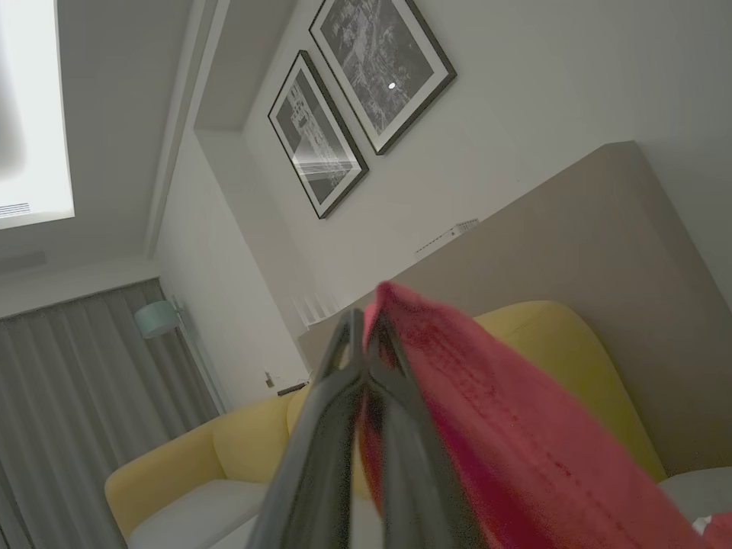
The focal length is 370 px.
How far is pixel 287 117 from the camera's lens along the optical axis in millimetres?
1811

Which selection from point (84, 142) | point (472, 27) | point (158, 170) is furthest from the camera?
point (158, 170)

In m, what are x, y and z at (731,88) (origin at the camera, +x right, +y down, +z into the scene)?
(0.767, -0.391, 0.763)

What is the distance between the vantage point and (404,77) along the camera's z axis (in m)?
1.31

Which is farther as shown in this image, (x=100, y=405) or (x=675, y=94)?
(x=100, y=405)

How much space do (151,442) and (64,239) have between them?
1.69 m

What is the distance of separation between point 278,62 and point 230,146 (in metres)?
0.55

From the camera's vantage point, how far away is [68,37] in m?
1.55

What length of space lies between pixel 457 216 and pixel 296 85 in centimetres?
99.7

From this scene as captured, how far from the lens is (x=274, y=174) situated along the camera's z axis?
2073 millimetres

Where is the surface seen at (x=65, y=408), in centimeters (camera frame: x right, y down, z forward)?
(-224.0, 99.8, 264.9)

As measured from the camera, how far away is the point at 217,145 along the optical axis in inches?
81.26

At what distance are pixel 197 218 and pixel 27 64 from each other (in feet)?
3.35

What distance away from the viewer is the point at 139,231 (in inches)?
118.96

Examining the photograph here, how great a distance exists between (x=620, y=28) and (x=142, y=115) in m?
2.24

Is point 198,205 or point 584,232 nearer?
point 584,232

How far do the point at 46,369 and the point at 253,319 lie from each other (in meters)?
1.92

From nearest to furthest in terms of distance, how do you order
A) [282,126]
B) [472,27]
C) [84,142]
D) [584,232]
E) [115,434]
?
1. [584,232]
2. [472,27]
3. [282,126]
4. [84,142]
5. [115,434]

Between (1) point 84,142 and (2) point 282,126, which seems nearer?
(2) point 282,126

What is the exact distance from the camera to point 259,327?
6.754 feet

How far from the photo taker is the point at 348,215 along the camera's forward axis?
5.646 feet

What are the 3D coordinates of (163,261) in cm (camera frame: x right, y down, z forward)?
(-169.5, -11.2, 309.8)

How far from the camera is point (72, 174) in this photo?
219.5 centimetres
